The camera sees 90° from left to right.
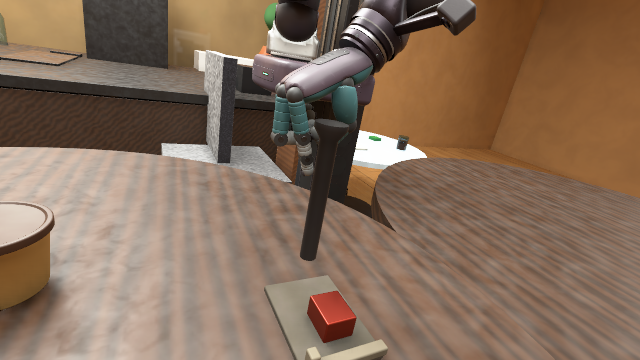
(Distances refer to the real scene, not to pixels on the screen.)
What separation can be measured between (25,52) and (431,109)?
4621mm

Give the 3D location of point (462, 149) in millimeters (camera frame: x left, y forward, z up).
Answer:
(-2438, 5505, 522)

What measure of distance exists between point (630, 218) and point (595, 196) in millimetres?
181

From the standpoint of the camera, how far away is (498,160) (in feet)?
16.87

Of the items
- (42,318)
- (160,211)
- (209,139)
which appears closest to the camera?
(42,318)

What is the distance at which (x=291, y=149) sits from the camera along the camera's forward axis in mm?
1494

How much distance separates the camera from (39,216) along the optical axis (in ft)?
1.11

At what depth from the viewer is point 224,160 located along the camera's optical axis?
60.53 inches

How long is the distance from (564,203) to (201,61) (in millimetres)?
2879

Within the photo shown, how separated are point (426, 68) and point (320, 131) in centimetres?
480.7

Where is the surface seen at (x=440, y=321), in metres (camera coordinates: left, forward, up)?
(-0.150, 0.400, -0.176)

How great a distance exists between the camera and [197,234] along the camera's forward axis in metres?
0.49

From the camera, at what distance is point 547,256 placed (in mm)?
616

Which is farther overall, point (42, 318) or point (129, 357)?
point (42, 318)

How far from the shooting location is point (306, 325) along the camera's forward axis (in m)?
0.35

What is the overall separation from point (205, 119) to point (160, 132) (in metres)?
0.24

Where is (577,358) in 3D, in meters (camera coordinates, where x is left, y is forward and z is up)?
(-0.304, 0.380, -0.211)

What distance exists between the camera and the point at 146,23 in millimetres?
2443

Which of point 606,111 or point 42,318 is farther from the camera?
point 606,111

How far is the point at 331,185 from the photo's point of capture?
3.314ft

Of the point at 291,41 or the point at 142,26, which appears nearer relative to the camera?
the point at 291,41

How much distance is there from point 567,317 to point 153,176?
742 millimetres

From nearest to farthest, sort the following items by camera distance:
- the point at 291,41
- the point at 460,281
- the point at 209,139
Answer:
the point at 460,281
the point at 291,41
the point at 209,139
